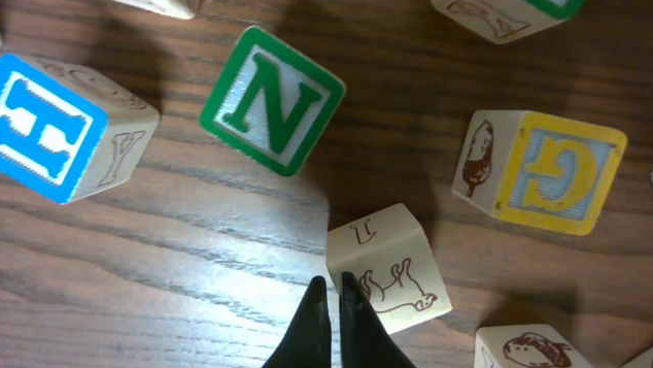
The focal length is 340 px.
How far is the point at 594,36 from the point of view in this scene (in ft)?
0.366

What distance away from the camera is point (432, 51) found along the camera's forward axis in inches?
4.41

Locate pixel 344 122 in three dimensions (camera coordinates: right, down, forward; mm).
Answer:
(6, -22, 117)

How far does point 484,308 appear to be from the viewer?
13.3 centimetres

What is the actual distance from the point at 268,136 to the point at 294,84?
15 millimetres

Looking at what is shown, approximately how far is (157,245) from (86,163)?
0.156ft

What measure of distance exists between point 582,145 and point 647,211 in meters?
0.066

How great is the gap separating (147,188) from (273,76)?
0.070 m

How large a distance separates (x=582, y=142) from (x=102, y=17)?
0.150 m

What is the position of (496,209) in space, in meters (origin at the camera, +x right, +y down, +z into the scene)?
(0.047, 0.007, 0.092)

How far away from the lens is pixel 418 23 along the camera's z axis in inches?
4.34

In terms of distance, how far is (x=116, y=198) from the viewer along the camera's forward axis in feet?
0.401

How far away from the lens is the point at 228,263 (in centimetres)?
12.8

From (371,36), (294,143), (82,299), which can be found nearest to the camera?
(294,143)

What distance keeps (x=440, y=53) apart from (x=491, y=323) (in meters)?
0.106

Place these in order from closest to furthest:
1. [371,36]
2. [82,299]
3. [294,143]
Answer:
1. [294,143]
2. [371,36]
3. [82,299]

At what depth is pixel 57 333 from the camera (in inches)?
5.29

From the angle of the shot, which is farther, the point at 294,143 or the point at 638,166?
the point at 638,166

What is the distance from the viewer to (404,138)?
11.8cm

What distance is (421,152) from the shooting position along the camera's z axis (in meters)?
0.119

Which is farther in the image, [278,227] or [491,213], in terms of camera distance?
[278,227]

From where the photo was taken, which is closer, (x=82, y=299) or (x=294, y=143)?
(x=294, y=143)

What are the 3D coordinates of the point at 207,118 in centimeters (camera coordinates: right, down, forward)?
(-3.1, -1.7, 8.6)
